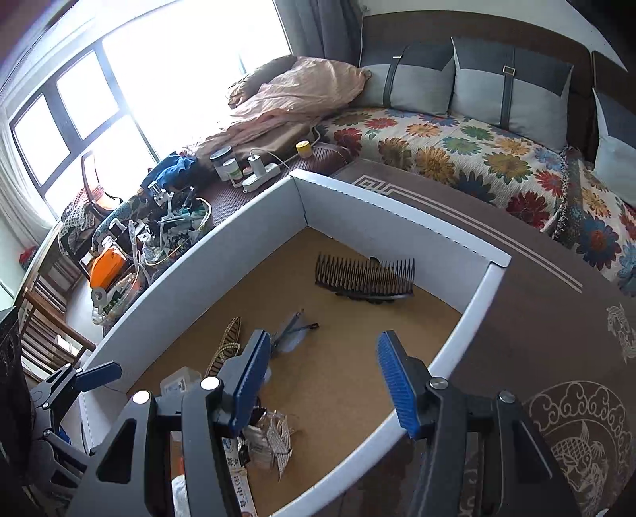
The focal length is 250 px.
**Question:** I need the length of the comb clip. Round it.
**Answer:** 5 in

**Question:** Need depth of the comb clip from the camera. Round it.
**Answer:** 12 in

